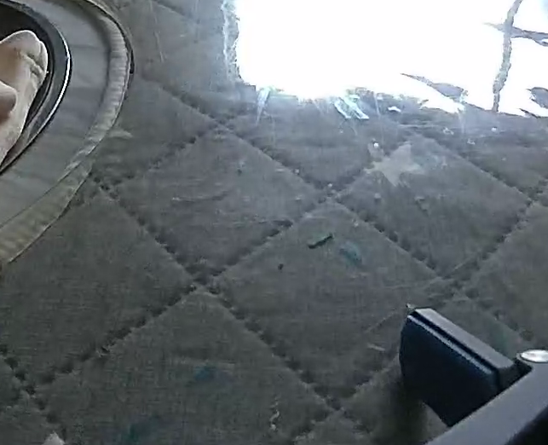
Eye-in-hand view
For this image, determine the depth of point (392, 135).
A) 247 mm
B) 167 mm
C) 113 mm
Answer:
A) 247 mm
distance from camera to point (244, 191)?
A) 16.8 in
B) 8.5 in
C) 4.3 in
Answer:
B) 8.5 in
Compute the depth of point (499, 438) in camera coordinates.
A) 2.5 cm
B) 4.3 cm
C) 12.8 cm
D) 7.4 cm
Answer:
D) 7.4 cm
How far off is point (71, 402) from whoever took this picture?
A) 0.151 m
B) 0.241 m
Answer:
A) 0.151 m
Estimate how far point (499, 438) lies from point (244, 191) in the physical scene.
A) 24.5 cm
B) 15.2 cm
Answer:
B) 15.2 cm
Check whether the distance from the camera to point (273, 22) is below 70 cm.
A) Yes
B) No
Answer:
A) Yes
